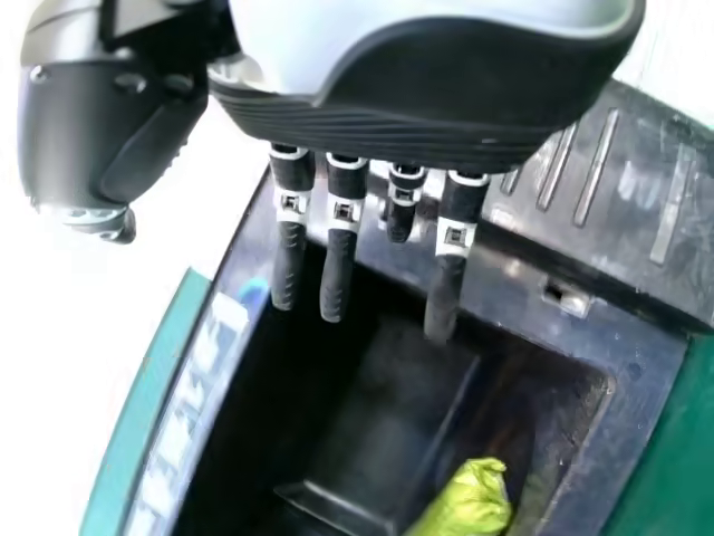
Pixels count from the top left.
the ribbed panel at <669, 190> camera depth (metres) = 0.159
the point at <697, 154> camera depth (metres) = 0.159
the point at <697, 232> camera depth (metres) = 0.152
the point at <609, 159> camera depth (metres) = 0.169
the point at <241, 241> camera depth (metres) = 0.222
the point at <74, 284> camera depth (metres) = 0.695
